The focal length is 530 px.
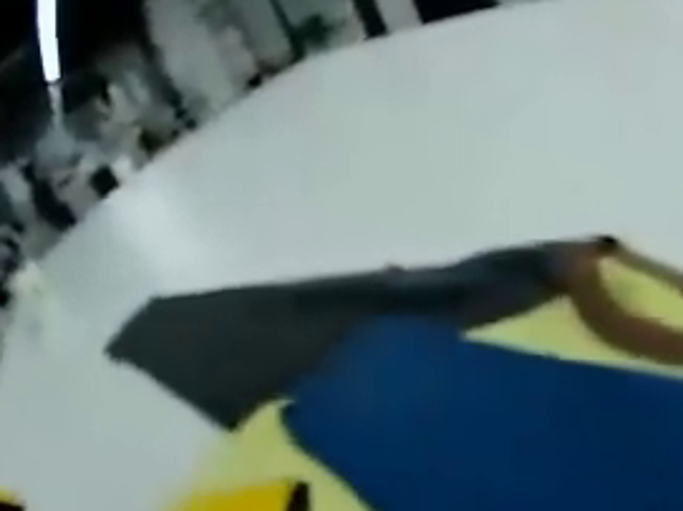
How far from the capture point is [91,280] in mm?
791

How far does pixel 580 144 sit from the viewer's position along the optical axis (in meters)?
0.374

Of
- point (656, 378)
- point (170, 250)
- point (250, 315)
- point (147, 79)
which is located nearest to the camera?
point (656, 378)

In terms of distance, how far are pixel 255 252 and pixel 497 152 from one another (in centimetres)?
24.7

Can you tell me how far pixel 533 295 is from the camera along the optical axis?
258mm

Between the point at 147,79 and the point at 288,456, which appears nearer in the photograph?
the point at 288,456

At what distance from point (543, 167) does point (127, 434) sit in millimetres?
379

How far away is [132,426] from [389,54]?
3.159 ft

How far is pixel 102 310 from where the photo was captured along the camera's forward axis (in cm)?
63.6

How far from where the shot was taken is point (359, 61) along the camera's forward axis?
1204mm

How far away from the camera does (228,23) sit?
5571 mm

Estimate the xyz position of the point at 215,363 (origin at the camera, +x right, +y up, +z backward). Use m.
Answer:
(-0.095, -0.077, -0.377)

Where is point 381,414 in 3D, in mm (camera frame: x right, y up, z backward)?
(17, -76, -245)

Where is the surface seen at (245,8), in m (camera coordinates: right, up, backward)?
(-1.264, 2.773, -5.605)

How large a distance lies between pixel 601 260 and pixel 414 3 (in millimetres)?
2558

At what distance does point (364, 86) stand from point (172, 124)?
5.112 metres

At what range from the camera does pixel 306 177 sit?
62.8 centimetres

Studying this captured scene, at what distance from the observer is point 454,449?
0.207 metres

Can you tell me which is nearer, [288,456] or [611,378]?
[611,378]

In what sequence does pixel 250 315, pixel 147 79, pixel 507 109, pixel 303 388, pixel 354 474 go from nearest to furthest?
pixel 354 474 → pixel 303 388 → pixel 250 315 → pixel 507 109 → pixel 147 79

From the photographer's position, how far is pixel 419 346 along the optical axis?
273 millimetres

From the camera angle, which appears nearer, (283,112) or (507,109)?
(507,109)

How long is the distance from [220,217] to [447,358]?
480 mm
